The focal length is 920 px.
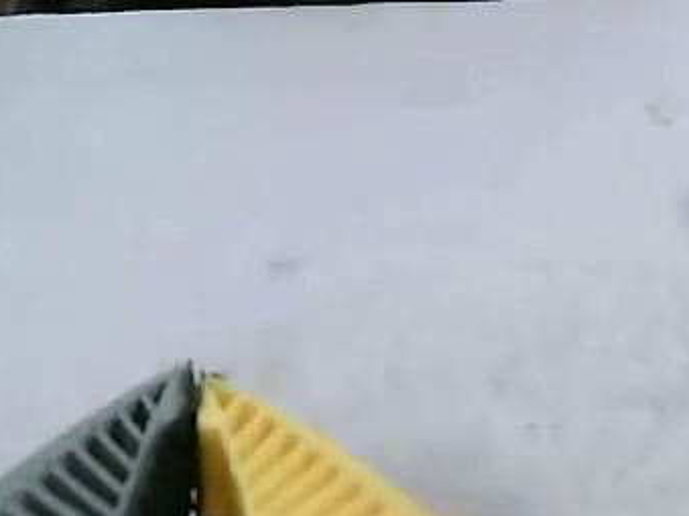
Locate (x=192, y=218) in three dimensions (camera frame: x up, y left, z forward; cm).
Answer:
(1.7, 6.8, 40.4)

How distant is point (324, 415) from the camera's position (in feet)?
1.101

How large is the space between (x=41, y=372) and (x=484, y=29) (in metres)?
0.290

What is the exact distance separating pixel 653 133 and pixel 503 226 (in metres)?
0.093

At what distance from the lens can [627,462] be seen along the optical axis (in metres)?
0.321

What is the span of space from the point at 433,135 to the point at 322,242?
0.280 feet

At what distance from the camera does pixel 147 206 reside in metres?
0.410

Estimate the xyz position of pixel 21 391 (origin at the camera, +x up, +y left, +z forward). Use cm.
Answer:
(-5.1, 12.4, 34.7)

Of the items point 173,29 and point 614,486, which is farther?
point 173,29

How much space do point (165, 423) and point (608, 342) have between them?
0.267 metres

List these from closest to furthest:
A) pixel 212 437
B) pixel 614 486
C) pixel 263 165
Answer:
1. pixel 212 437
2. pixel 614 486
3. pixel 263 165

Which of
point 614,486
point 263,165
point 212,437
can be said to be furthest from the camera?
point 263,165

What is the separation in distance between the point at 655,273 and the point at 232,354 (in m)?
0.168

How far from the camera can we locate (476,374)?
34.5 cm

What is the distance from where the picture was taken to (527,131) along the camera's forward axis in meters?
0.434

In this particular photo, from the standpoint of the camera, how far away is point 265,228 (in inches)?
15.66

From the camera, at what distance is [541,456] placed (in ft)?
1.058

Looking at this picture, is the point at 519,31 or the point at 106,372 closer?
the point at 106,372

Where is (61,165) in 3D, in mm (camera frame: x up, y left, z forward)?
(44, 137, 432)

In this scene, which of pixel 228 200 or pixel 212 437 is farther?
pixel 228 200

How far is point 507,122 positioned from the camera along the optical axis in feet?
1.440

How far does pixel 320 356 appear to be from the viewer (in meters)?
0.352

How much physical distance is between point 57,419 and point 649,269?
0.236 meters
